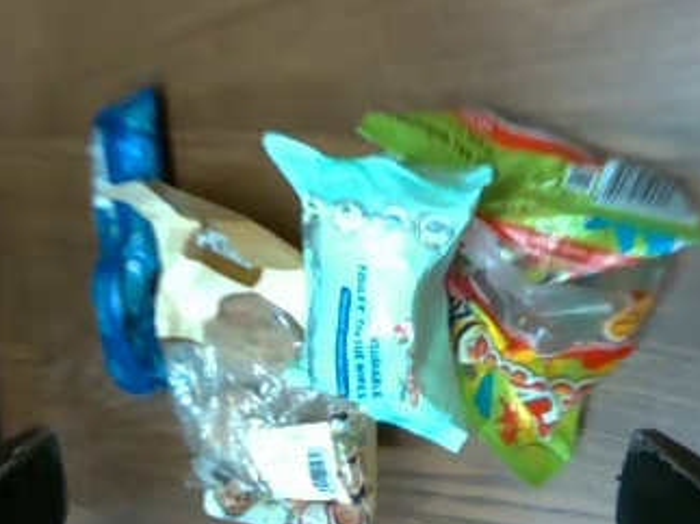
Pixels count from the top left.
Question: If the teal packet seen at (384, 213) rolls and bumps the blue wrapper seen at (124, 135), does the blue wrapper get pushed left or right as the camera sees it?
Answer: left

Question: Which direction should the teal packet seen at (384, 213) be pushed, away from the camera or toward the camera, so it ends up the same distance from the lens as the blue wrapper?
Answer: away from the camera

Question: Would the lens need a shorter focus distance for the teal packet seen at (384, 213) than for the blue wrapper?
Answer: yes

Question: Seen from the wrist camera, if the arm fetches the blue wrapper and brings it back to the gripper's starting point, is the trip out a move to the left?
Answer: yes

